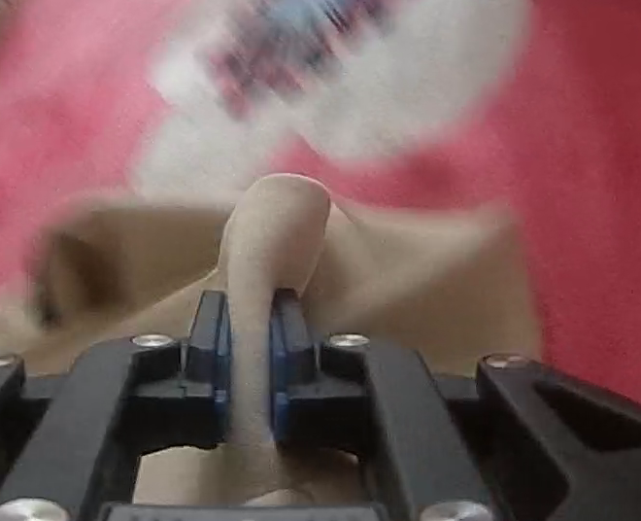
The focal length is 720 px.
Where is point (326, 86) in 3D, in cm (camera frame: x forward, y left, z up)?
(27.2, -0.3, 6.6)

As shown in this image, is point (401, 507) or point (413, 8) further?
point (413, 8)

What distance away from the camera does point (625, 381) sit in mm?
151

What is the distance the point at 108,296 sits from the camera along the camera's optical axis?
21.6cm

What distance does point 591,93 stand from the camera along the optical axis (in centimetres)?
19.7

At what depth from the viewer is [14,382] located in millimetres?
84

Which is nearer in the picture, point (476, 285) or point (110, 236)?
point (476, 285)

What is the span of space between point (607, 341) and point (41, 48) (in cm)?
49.3

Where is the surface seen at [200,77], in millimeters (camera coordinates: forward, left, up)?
(338, 57, 88)

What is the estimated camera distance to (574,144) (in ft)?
0.63

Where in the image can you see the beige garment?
(425, 269)

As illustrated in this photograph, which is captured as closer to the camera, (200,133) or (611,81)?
(611,81)

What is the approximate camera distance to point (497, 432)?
0.273 ft

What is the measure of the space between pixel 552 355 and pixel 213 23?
0.27m

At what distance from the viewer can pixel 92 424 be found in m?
0.07

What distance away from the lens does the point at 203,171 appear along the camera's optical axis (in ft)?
0.95

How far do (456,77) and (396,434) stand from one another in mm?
180

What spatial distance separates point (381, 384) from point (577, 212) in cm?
11.5
